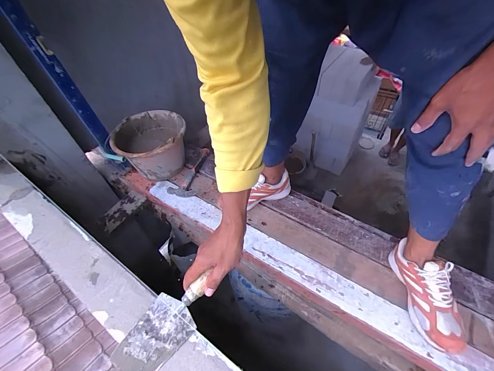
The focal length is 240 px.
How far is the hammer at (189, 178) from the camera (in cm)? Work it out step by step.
Opposite edges: (208, 149), (170, 194)
Actual size across the line of sight ≈ 25.0 cm
Apparent size = sqrt((208 - 170)^2 + (194 - 149)^2) = 59 px
Distance = focal length * actual size / apparent size = 240 * 25.0 / 59 = 101.7 cm
